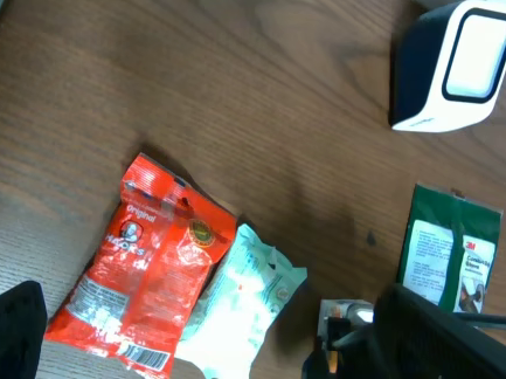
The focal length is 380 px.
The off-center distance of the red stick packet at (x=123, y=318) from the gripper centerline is 0.065 m left.
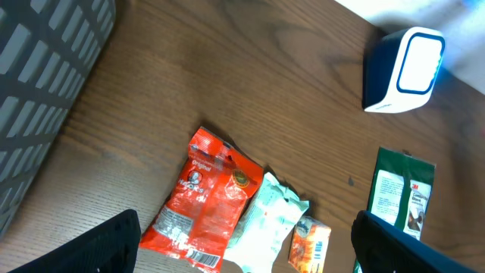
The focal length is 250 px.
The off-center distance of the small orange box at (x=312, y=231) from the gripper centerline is 0.094 m right.
